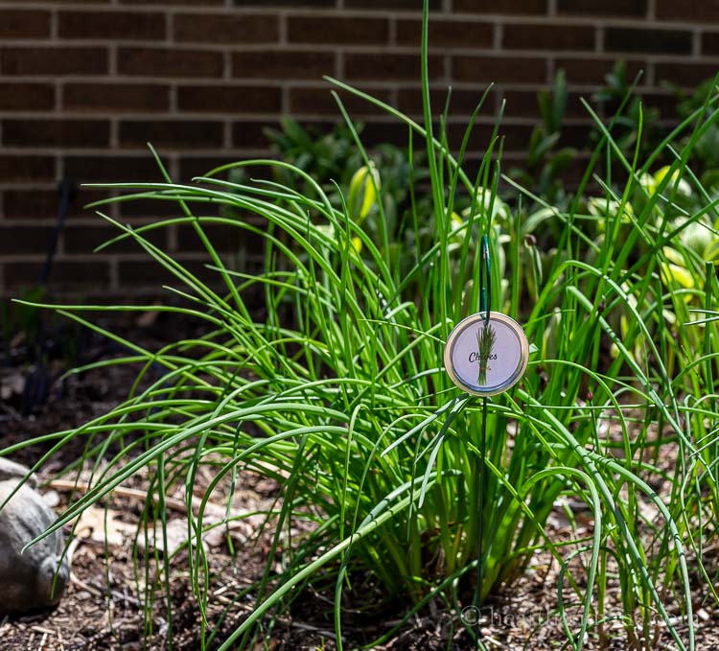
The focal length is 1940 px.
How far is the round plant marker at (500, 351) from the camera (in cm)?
187.4
